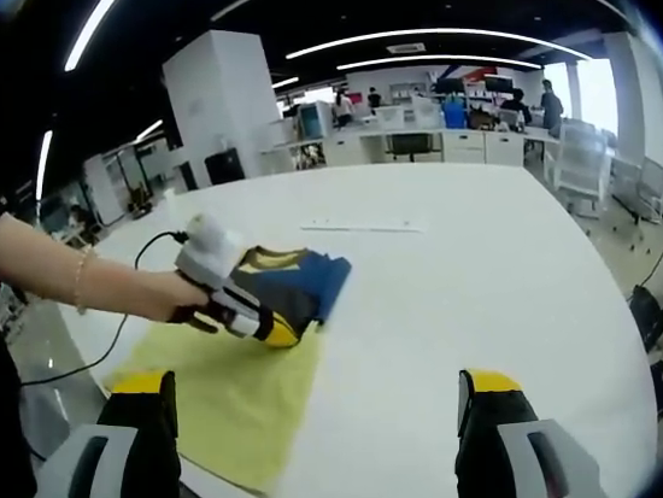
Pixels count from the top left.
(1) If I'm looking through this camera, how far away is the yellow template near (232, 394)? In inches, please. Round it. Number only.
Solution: 11
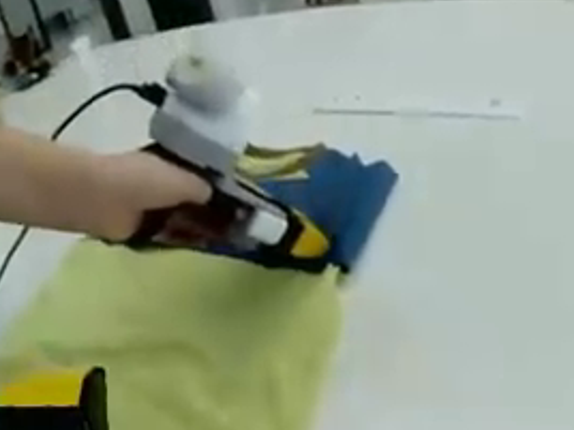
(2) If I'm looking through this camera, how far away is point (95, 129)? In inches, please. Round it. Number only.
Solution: 34
